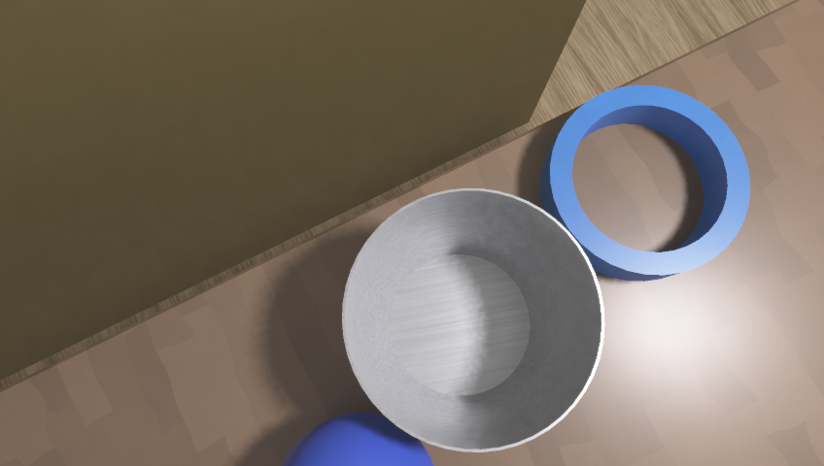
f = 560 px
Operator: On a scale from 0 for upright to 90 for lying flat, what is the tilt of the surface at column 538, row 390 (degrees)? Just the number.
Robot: 13
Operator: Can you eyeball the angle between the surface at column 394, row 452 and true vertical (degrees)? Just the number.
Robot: 39
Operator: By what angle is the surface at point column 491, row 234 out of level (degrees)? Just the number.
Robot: 74
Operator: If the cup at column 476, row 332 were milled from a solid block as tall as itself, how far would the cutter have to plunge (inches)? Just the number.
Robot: 2.8
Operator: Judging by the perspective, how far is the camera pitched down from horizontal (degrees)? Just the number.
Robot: 78
